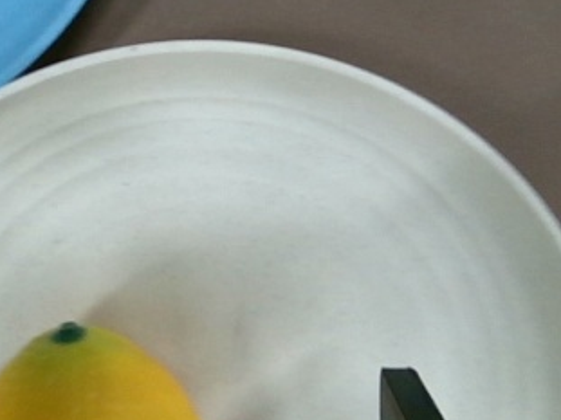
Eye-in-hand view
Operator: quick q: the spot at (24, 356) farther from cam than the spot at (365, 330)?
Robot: No.
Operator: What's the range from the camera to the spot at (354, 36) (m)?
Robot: 0.200m.
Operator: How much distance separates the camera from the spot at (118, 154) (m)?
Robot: 0.193m.
